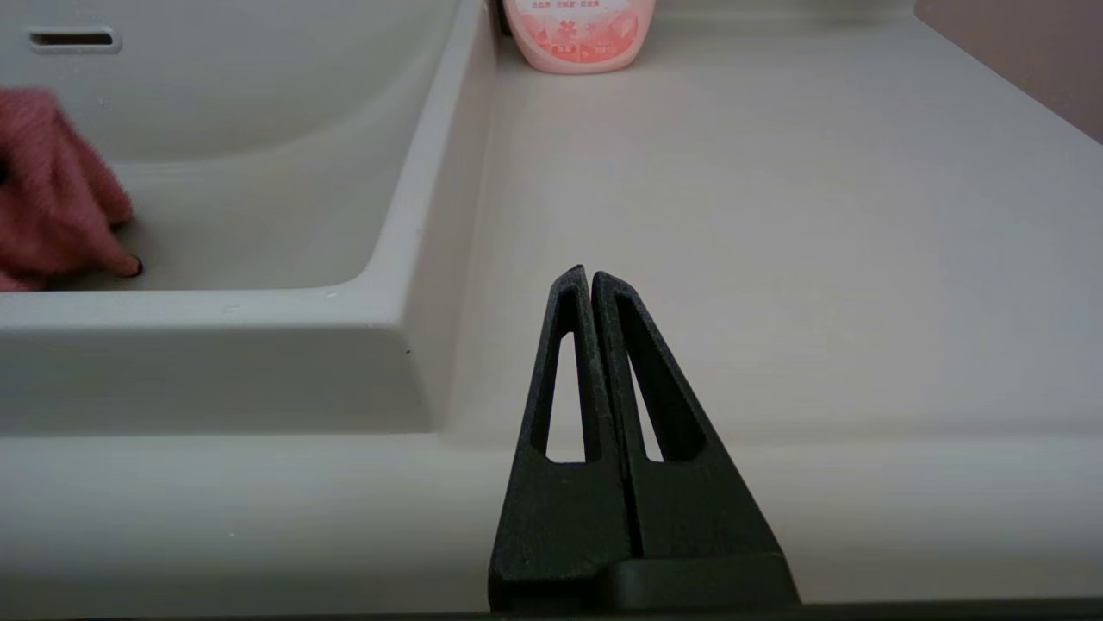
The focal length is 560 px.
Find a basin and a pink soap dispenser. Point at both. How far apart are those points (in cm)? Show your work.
Basin: at (281, 119), depth ≈ 41.7 cm
Pink soap dispenser: at (580, 35), depth ≈ 38.3 cm
Difference across the image ≈ 22.8 cm
Depth difference = 41.7 − 38.3 = 3.4 cm
Distance = √(difference across the image² + depth difference²) = √(22.8² + 3.4²) = 23.1 cm
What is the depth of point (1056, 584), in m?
0.17
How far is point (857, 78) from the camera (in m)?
0.39
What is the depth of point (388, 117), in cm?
40.0
